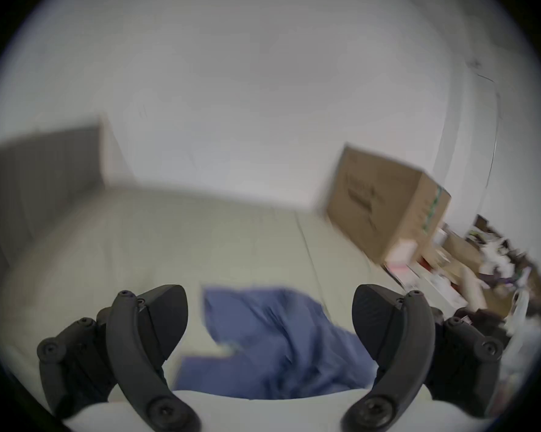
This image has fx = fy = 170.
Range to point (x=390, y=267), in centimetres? approximately 72.3 centimeters
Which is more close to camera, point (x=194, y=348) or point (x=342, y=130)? point (x=194, y=348)
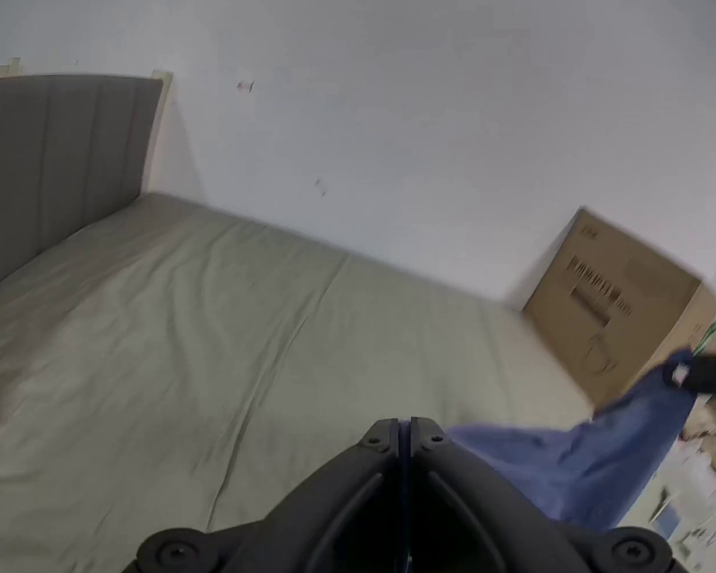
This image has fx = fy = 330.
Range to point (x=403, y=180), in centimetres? approximately 99.9 centimeters
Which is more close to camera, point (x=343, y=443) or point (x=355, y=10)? point (x=343, y=443)
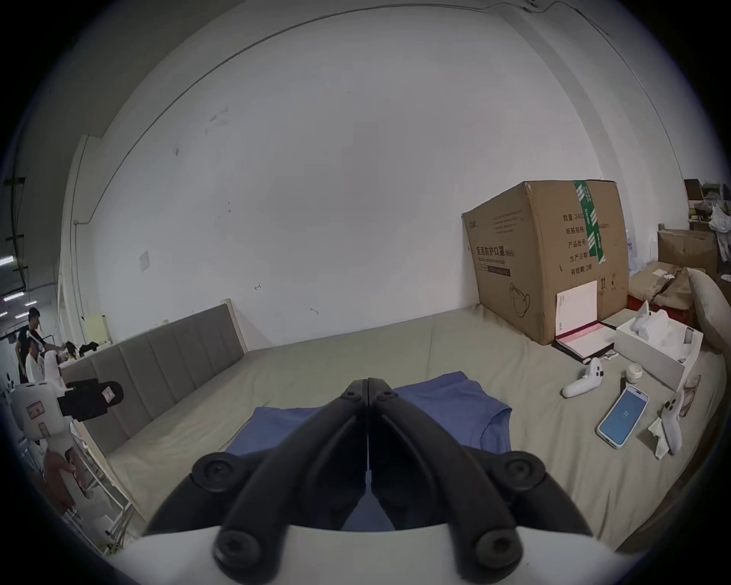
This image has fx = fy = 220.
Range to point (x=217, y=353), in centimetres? approximately 104.0 centimeters
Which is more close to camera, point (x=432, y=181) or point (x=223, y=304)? point (x=432, y=181)
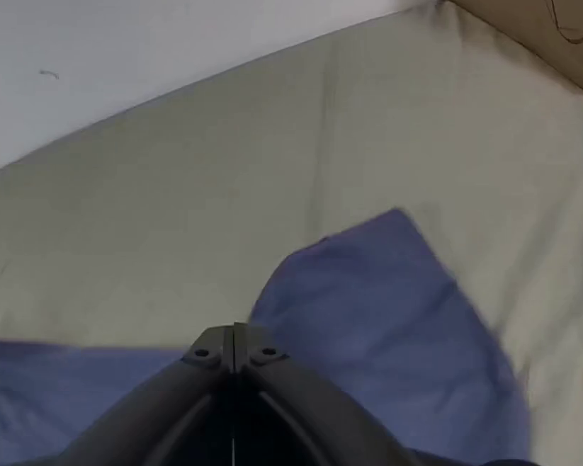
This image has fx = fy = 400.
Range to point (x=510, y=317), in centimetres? approximately 27.2 centimeters
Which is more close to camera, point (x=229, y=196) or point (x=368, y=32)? point (x=229, y=196)
